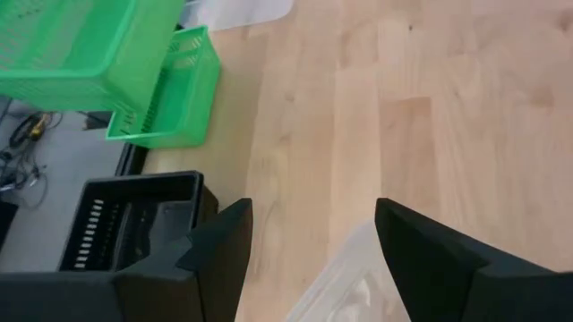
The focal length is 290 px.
Relative to the gripper, the black basket located at (140, 210) is on the left.
The horizontal and vertical correction to target the top green basket located at (84, 46) is 25 centimetres left and 7 centimetres up.
In the gripper's forward direction, the gap from the tips to the black basket located at (140, 210) measures 20 centimetres.
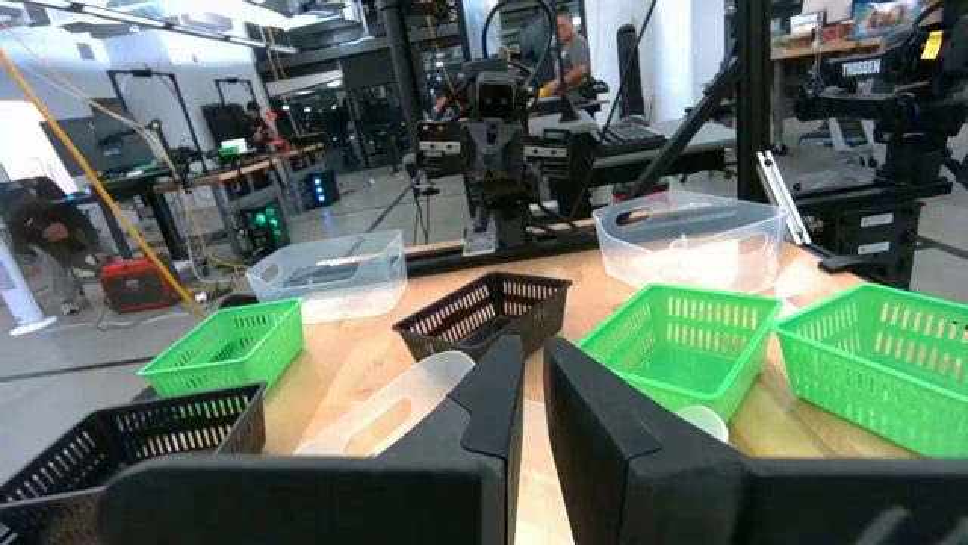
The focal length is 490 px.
Relative to the gripper, the black basket located at (209, 421) is on the left.
In the gripper's forward direction, the gap from the tips to the black basket located at (209, 421) measures 24 centimetres.
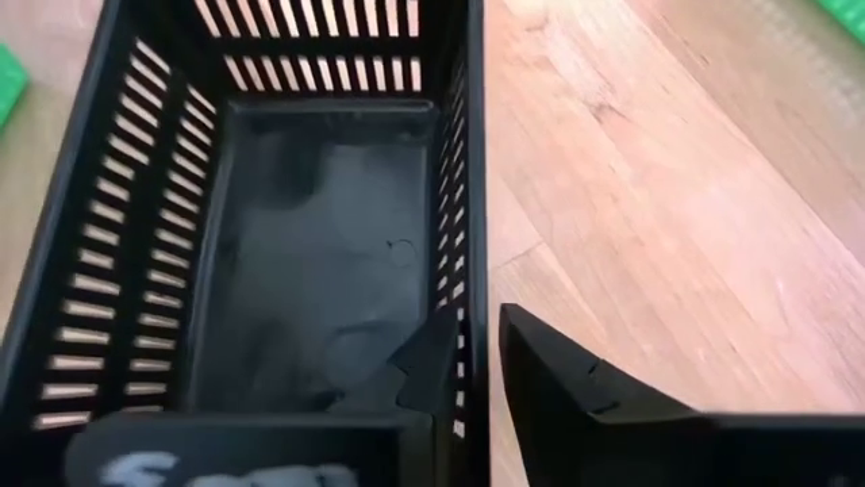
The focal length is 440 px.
Relative to the gripper, the black basket located at (257, 272) is on the left.
In the gripper's forward direction, the gap from the tips to the black basket located at (257, 272) measures 5 centimetres.
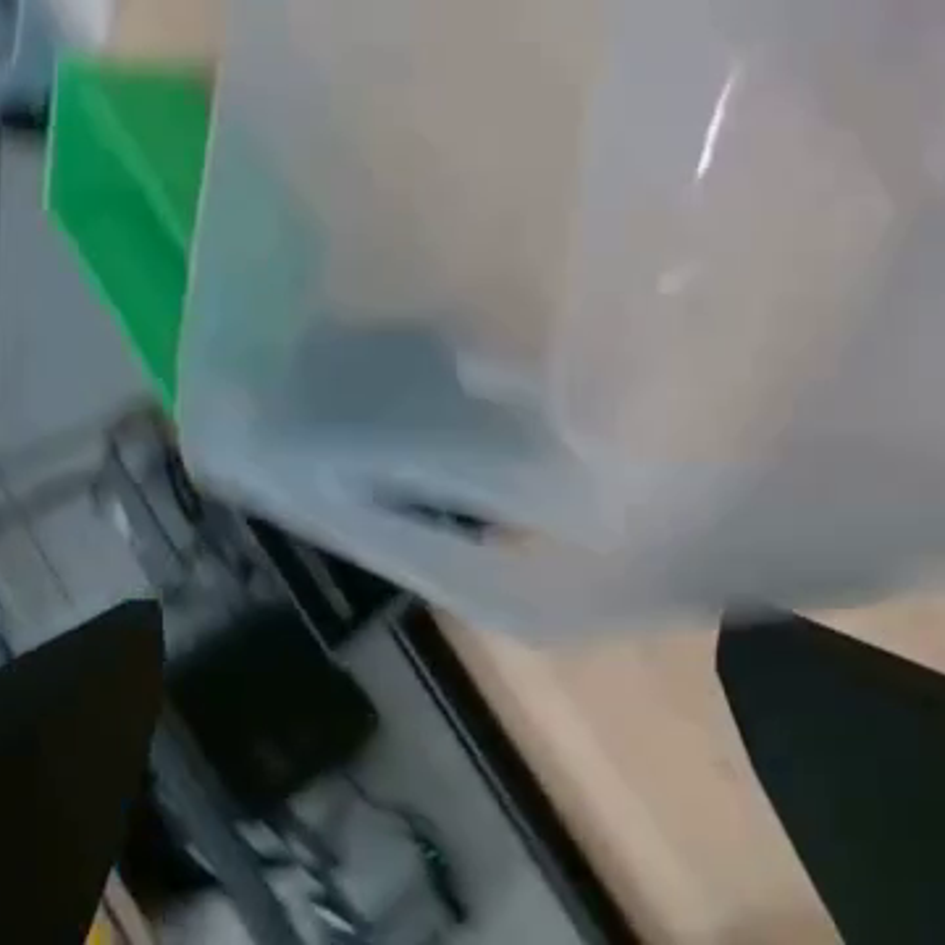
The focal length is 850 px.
Relative to the gripper, the green basket located at (129, 106) is on the left.
In the gripper's forward direction, the gap from the tips to the green basket located at (129, 106) measures 33 centimetres.
